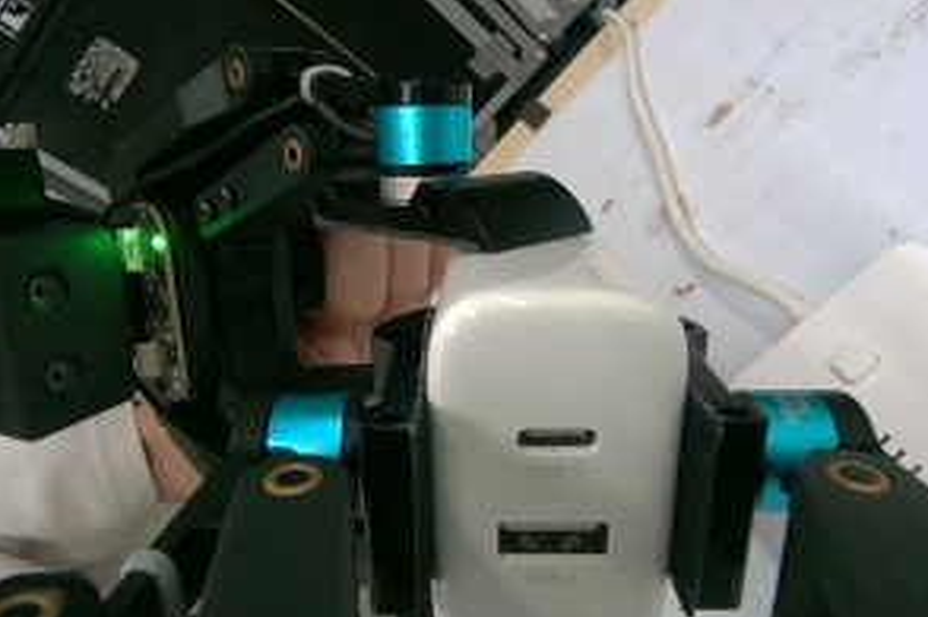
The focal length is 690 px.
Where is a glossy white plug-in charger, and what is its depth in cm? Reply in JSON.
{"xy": [559, 343], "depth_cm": 8.1}
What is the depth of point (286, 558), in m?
0.06
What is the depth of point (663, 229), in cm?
36.8
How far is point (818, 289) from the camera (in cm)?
28.3
